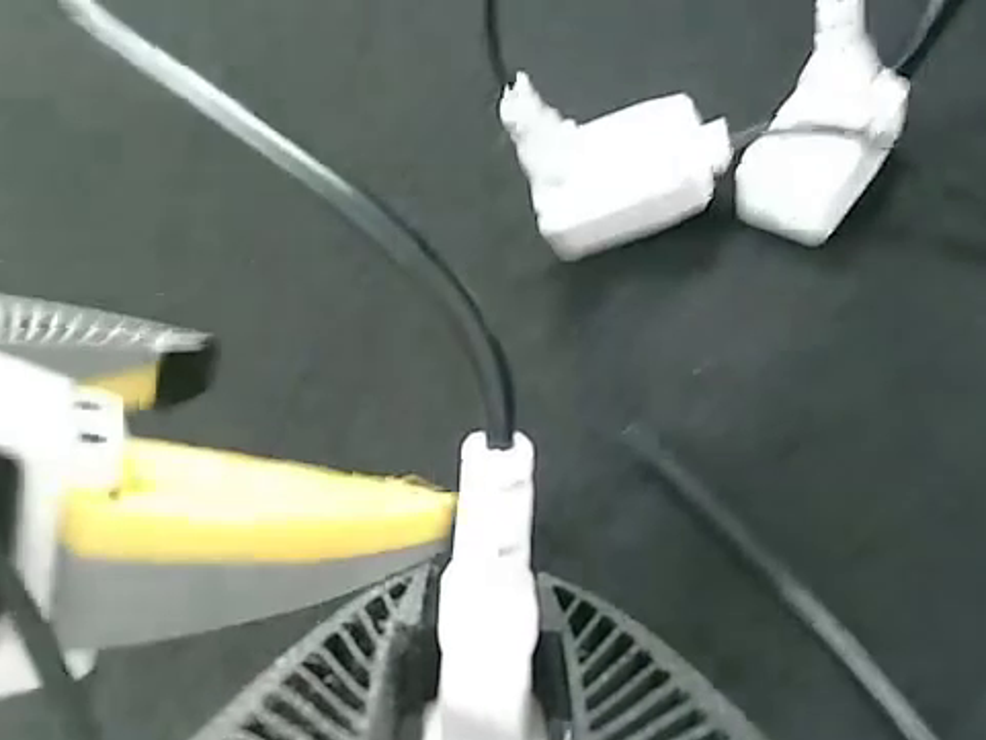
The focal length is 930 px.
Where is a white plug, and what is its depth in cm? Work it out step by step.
Location: (615, 179)
Edges: (527, 174), (699, 115)
Span in the image = sqrt((699 - 527)^2 + (174 - 115)^2) = 182 px
Physical span ≈ 5.4 cm
Distance from the camera = focal length * physical span / span in the image = 930 * 5.4 / 182 = 27.6 cm
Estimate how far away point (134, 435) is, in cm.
30.2
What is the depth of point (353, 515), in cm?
15.6
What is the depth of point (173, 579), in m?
0.142
